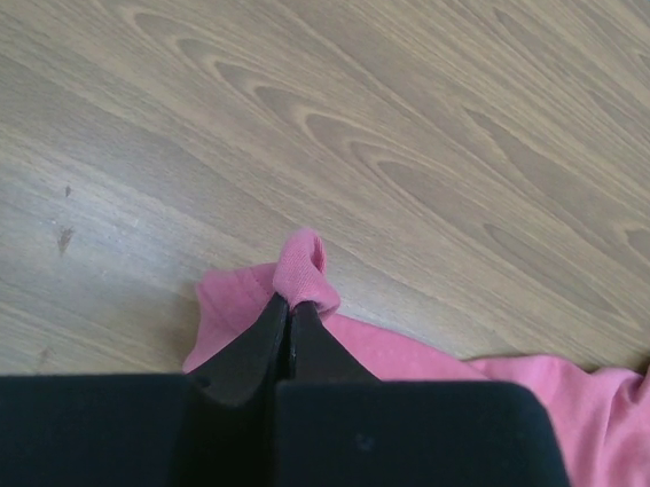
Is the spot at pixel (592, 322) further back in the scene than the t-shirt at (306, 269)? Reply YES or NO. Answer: YES
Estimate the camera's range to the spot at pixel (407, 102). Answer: 32 centimetres
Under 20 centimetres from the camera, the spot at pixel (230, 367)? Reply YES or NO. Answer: YES
